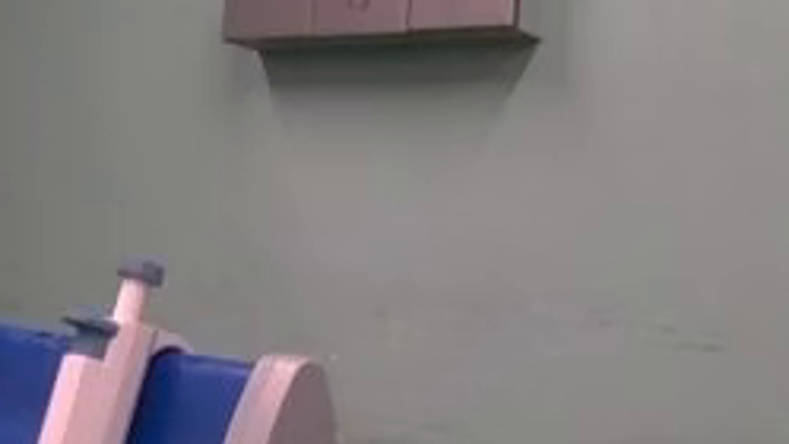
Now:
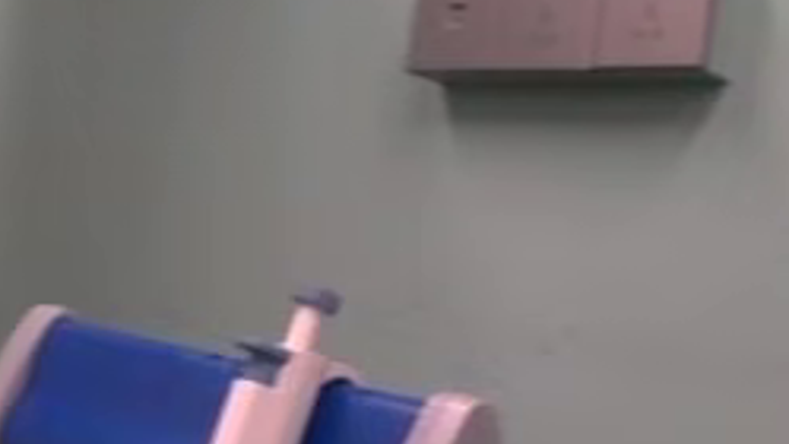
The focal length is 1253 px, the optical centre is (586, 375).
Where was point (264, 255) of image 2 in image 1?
[88, 231]
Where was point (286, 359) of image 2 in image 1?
[114, 332]
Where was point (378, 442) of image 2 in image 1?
[212, 406]
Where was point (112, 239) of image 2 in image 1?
out of view
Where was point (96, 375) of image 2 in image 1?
out of view
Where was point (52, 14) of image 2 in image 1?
out of view
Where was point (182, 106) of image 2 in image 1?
out of view
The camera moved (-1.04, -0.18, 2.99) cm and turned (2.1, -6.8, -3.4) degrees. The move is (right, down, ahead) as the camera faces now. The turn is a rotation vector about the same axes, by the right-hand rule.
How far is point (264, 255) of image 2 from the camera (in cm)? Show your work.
In image 1: (88, 231)
Lens distortion: small
With the camera's turn undone = (88, 231) rotated by (-2.1, 6.8, 3.4) degrees = (262, 258)
Disparity in y = 258 - 255 = 3 px, too small to triangulate
Depth by eye ≈ 107.7 cm
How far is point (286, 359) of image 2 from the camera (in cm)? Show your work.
In image 1: (114, 332)
Lens distortion: small
With the camera's turn undone = (114, 332) rotated by (-2.1, 6.8, 3.4) degrees = (279, 356)
Disparity in x = 279 - 286 = -7 px, too small to triangulate
Depth by eye ≈ 47.3 cm
